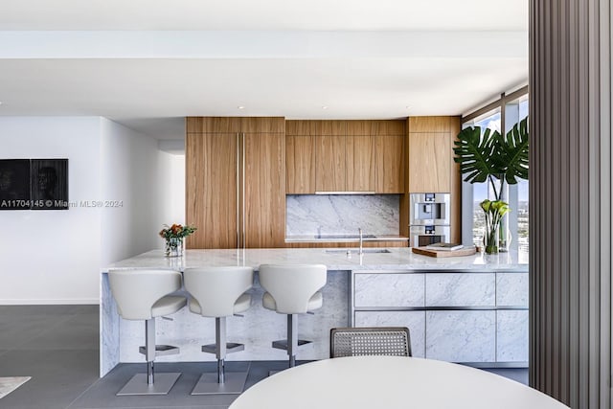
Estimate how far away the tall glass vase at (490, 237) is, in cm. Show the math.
Edges: (491, 226), (489, 254)
Physical size ≈ 25.2 cm
Size in the image = sqrt((491 - 489)^2 + (254 - 226)^2) = 28 px
Focal length ≈ 420 px
Distance from the camera = focal length * physical size / size in the image = 420 * 25.2 / 28 = 378.0 cm
